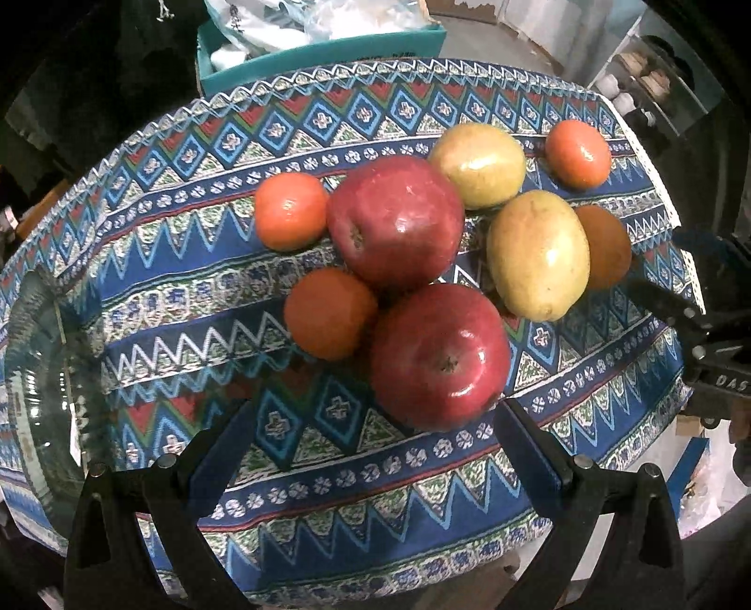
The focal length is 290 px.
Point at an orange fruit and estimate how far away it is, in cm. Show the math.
Position in the image: (329, 308)
Opposite edges: (305, 351), (350, 275)
Apparent size = sqrt((350 - 305)^2 + (351 - 275)^2) = 88 px
Physical size ≈ 4.2 cm
Distance = focal length * physical size / apparent size = 290 * 4.2 / 88 = 13.8 cm
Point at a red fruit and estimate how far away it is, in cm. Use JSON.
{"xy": [439, 352], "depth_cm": 11.2}
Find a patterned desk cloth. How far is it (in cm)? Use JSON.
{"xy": [340, 503], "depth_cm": 14.0}
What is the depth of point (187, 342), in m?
0.144
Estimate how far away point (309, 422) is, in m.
0.152
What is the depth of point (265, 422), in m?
0.147
